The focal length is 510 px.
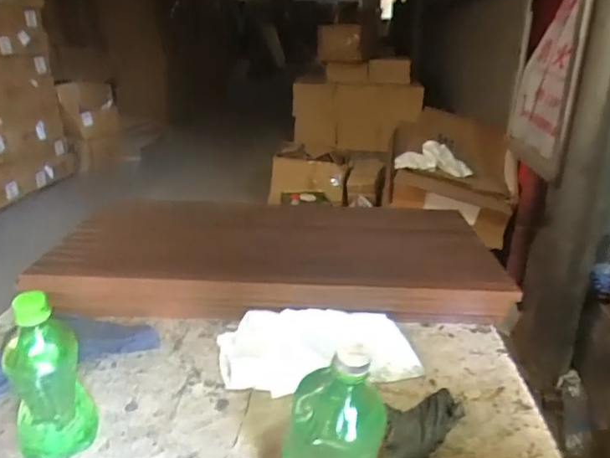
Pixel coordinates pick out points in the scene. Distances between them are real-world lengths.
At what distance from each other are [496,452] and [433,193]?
2113 millimetres

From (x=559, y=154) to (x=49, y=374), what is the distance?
6.652 feet

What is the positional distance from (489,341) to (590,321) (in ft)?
4.189

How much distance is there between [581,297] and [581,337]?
146mm

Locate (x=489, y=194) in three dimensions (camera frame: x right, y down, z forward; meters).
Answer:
(0.942, -0.176, 2.614)

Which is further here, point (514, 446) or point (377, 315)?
point (377, 315)

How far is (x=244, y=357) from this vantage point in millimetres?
666

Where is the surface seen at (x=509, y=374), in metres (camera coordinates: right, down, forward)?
(0.285, 0.204, 0.716)

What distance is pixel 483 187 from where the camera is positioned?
2.660 metres

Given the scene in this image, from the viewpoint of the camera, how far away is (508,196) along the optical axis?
103.08 inches

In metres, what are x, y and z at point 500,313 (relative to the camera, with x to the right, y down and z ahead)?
(0.311, 0.134, 0.813)

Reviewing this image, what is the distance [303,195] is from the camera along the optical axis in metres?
2.880

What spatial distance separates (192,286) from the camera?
78.8cm

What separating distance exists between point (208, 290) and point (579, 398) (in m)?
1.544

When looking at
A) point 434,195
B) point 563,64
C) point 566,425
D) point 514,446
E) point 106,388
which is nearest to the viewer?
point 514,446

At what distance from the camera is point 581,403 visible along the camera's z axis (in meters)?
1.751

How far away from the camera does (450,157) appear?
281.5 cm

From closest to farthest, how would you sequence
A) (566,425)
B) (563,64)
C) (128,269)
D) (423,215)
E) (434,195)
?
(128,269), (423,215), (566,425), (563,64), (434,195)

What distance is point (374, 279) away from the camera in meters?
0.790

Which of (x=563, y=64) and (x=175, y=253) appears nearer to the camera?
(x=175, y=253)

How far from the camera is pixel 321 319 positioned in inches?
31.06

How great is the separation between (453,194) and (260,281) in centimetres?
202.5

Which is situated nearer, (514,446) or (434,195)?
(514,446)
